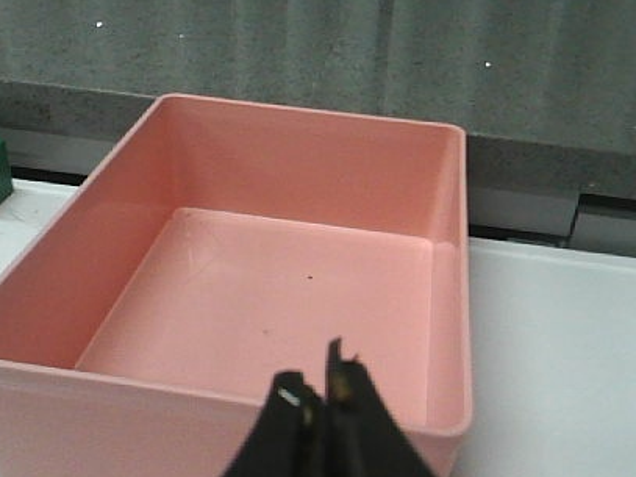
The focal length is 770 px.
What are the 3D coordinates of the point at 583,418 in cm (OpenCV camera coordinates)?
(16.2, 10.9, 47.7)

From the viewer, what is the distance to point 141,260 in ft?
1.878

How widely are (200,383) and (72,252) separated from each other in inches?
4.36

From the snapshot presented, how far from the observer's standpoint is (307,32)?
2.583 ft

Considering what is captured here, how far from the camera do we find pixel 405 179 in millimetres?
602

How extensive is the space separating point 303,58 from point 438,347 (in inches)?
14.04

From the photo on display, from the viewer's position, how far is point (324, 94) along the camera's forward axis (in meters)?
0.648

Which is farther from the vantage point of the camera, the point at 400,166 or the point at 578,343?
the point at 400,166

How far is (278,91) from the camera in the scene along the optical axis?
2.126ft

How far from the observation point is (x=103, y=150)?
65.5 cm

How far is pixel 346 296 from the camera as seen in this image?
55.8cm

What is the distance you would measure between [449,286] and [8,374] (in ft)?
0.826

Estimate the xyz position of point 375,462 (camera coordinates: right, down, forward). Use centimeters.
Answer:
(0.6, 2.5, 8.6)

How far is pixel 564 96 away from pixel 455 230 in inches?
10.04

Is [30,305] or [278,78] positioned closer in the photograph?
[30,305]

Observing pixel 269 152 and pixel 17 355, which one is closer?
pixel 17 355

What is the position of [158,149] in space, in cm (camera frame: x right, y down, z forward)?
(-12.2, -6.8, 58.7)

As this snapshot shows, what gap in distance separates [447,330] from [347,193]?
0.676ft

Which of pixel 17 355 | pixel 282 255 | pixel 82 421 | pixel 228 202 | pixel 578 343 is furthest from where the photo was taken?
pixel 228 202

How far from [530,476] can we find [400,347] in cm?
11.7

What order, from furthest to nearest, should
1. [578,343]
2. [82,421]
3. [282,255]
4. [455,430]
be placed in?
[282,255]
[578,343]
[82,421]
[455,430]

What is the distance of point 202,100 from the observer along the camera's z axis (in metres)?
0.591

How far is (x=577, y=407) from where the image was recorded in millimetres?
484
